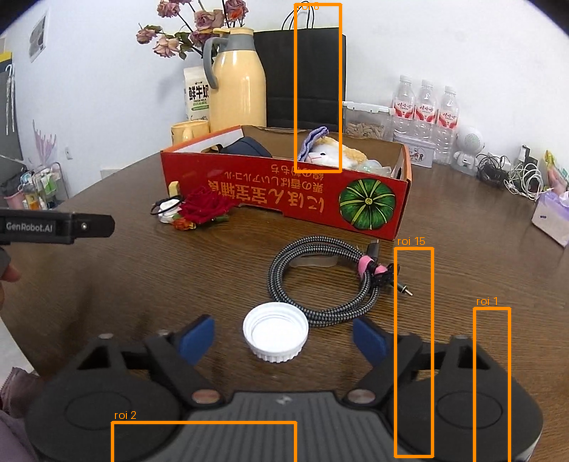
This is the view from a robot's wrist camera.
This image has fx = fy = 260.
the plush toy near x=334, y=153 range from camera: 0.322 metres
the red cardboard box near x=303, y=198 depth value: 0.287 metres
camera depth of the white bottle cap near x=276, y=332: 0.161 metres
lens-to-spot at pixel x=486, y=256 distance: 0.257 metres
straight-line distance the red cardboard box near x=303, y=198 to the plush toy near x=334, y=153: 0.091 metres
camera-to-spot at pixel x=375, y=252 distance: 0.230 metres
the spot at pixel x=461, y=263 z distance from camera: 0.245 metres
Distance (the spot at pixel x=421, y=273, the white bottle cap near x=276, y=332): 0.156 metres
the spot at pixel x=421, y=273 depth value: 0.231 metres
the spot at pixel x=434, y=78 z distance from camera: 0.510 metres
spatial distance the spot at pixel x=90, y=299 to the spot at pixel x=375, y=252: 0.268 metres
